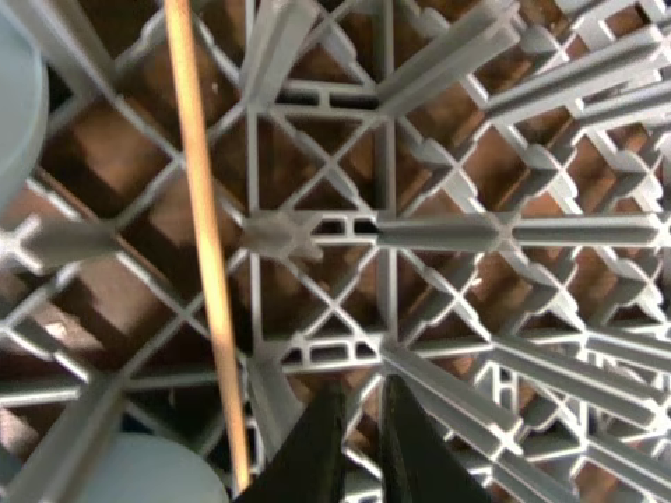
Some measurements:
Comparing point (162, 461) and point (373, 323), the smaller distance from the camera belongs to point (162, 461).
The estimated depth of point (153, 477) from the camera is 14 centimetres.
Going straight from point (101, 422) to point (60, 208) covers 7 centimetres.
From the lens, point (631, 150) is about 22 centimetres away.
The depth of point (60, 208) minus the depth of point (101, 422) comes out to 2 centimetres.
The scene depth at point (337, 361) is 18 centimetres.
